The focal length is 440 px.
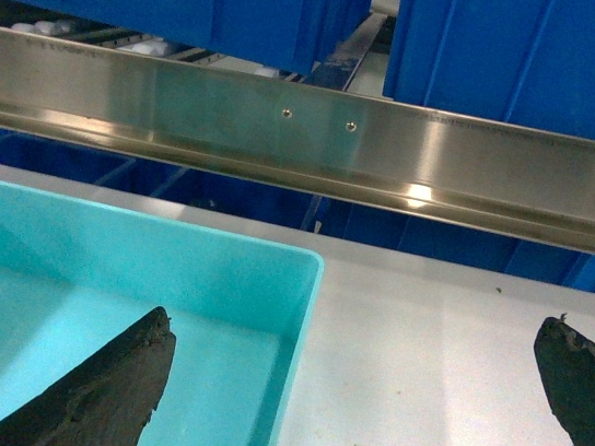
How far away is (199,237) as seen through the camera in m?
0.339

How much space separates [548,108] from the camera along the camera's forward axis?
0.357 metres

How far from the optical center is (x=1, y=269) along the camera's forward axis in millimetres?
415

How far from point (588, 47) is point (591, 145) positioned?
0.074 m

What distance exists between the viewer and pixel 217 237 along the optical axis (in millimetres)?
334

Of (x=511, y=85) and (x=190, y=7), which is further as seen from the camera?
(x=190, y=7)

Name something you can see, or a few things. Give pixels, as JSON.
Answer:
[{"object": "blue bin", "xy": [121, 249]}]

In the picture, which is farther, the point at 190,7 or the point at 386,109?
the point at 190,7

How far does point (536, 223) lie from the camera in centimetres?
38.9

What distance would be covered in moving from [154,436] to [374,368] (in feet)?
0.575

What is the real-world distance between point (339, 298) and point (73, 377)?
363 millimetres

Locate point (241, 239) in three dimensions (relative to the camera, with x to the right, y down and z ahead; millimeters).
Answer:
(-41, 12, 329)

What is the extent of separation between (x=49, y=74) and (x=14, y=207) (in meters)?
0.140

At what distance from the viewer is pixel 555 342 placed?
0.092 meters

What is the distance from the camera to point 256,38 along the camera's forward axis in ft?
1.703

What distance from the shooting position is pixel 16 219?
0.375 metres

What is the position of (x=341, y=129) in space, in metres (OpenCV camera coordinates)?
(0.039, -0.081, 0.385)
